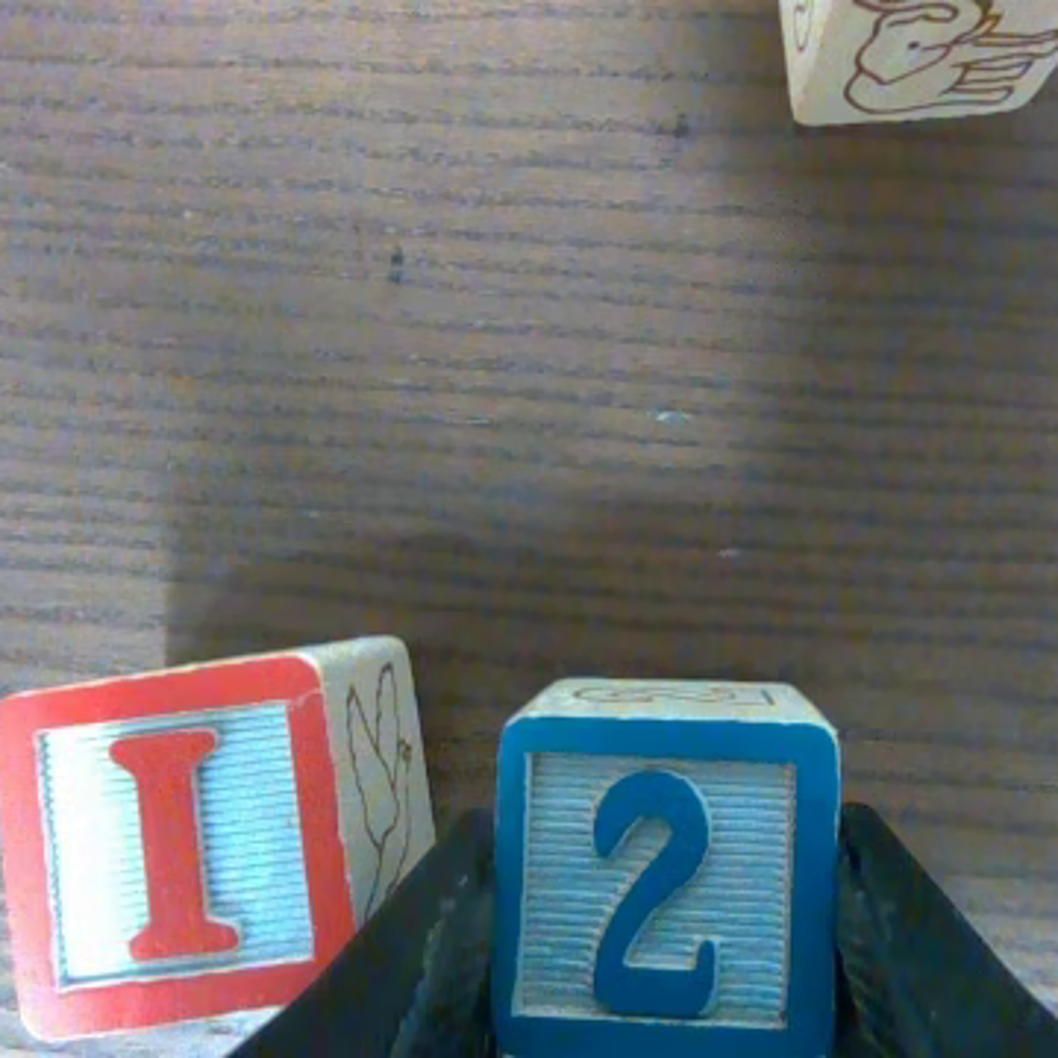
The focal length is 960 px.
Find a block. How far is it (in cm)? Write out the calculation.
Pixel: (668, 839)
Edge pixels: (497, 866), (832, 874)
Span in the image = √((832 − 497)² + (874 − 866)²) = 335 px
Actual span ≈ 2.8 cm
Depth = focal length × actual span / span in the image = 960 × 2.8 / 335 = 8.0 cm
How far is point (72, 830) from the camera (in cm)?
8.3
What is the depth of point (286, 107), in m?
0.118
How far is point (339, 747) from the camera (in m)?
0.085
